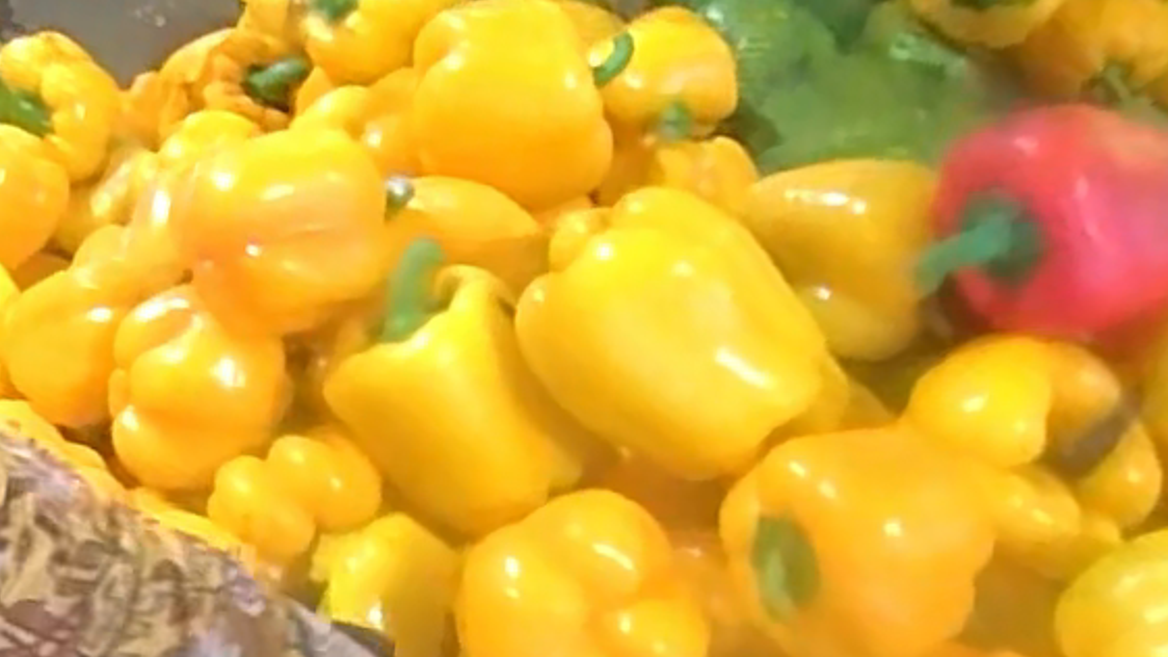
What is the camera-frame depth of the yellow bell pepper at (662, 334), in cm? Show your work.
Edges: (572, 214), (753, 464)
True size across the view ~ 11.0 cm
Apparent size = sqrt((753 - 572)**2 + (464 - 214)**2) = 309 px
Focal length ~ 1280 px
Depth = focal length * true size / apparent size = 1280 * 11.0 / 309 = 45.6 cm
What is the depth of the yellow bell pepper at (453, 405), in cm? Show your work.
Edges: (388, 307), (517, 521)
True size across the view ~ 9.8 cm
Apparent size = sqrt((517 - 388)**2 + (521 - 307)**2) = 250 px
Depth = focal length * true size / apparent size = 1280 * 9.8 / 250 = 50.2 cm
